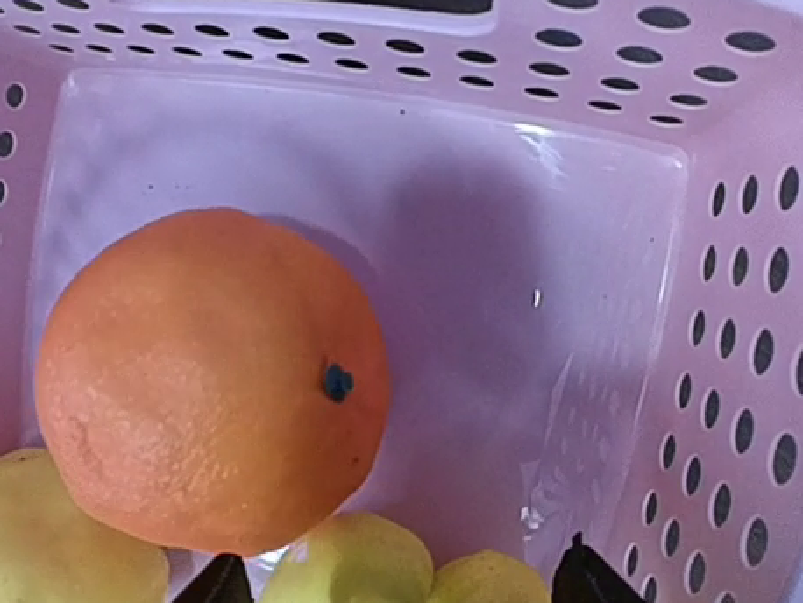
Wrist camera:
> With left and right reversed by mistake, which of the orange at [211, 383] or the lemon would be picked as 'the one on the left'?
the orange
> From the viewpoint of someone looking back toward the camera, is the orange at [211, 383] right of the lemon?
no
